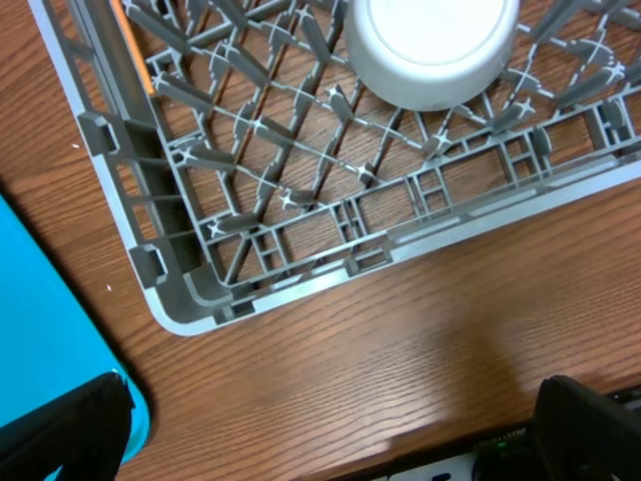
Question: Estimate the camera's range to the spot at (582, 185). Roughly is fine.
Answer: 25 cm

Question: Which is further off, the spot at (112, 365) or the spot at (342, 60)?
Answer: the spot at (112, 365)

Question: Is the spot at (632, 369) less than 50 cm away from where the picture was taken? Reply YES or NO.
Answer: YES

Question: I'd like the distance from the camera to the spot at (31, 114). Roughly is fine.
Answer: 41 cm

